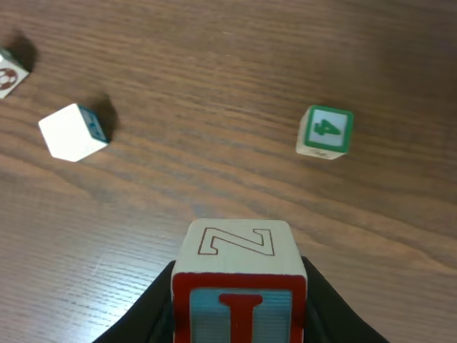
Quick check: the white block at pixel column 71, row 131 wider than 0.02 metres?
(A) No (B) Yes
(B) Yes
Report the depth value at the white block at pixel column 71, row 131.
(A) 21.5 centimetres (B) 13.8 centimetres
(A) 21.5 centimetres
